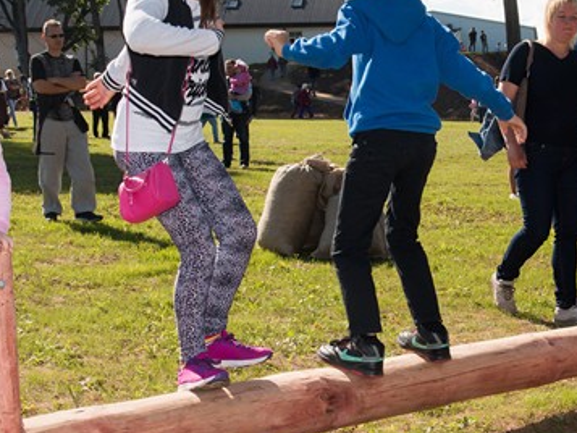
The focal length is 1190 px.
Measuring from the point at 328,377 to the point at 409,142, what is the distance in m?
1.17

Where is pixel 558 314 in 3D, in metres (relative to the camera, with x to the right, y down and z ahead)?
(1.91, 0.69, 8.33)

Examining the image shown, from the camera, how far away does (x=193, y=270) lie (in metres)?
5.50

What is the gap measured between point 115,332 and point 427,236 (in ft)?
18.3

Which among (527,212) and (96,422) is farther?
(527,212)

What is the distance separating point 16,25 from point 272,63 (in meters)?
12.6

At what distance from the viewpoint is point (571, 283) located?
329 inches

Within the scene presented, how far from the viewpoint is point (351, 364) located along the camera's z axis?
224 inches

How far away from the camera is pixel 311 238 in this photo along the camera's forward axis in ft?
37.6

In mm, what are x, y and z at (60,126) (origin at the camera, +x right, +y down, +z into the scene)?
(-2474, -977, 13270)

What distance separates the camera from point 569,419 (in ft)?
21.1

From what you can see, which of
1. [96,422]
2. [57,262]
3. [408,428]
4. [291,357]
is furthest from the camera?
[57,262]

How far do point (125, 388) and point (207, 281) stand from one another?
165 cm

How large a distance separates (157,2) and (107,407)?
69.1 inches

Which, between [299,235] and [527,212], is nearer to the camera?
[527,212]

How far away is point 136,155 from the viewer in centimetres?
538

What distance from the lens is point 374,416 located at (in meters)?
5.67

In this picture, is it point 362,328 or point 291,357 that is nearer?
point 362,328

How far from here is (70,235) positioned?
12707mm

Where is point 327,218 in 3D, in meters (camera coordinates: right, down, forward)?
(0.37, 0.02, 11.21)

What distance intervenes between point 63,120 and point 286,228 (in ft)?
10.8

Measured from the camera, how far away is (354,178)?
224 inches

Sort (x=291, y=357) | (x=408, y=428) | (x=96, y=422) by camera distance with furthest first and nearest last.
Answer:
(x=291, y=357), (x=408, y=428), (x=96, y=422)
